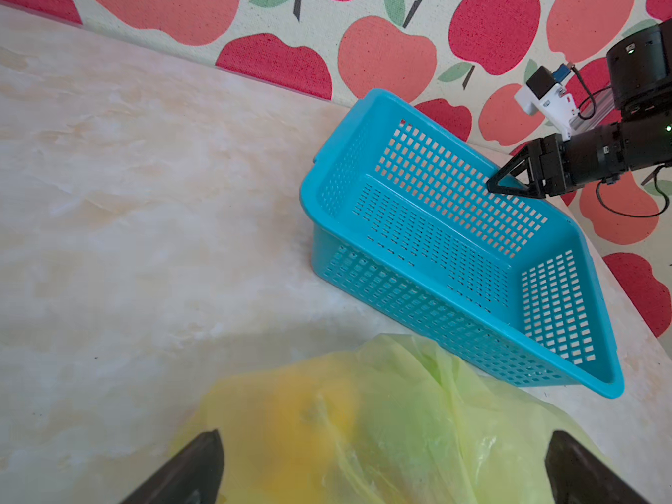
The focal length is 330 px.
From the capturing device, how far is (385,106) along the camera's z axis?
17.17 inches

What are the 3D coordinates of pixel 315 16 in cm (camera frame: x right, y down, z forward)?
(-2.6, -32.8, 51.0)

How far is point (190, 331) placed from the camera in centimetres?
29.1

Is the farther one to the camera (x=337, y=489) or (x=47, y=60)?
(x=47, y=60)

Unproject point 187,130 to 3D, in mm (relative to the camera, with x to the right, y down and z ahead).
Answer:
(-166, -130, 416)

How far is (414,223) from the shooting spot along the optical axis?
47.6 cm

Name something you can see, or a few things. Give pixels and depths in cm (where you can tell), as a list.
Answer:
- basket (429, 310): 31.0 cm
- fruit (306, 429)

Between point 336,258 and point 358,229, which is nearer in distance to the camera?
point 336,258

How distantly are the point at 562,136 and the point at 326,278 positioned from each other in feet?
1.14

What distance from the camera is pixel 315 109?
1.770 feet

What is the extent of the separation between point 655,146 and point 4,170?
597 mm

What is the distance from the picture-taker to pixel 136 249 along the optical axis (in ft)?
1.03

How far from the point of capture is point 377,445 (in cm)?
16.5

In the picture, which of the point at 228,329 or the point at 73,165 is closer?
the point at 228,329

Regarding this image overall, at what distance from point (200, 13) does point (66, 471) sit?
500mm

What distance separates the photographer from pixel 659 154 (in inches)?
11.77

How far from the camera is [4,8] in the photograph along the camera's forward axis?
1.380 ft

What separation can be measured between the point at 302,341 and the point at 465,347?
0.17 meters
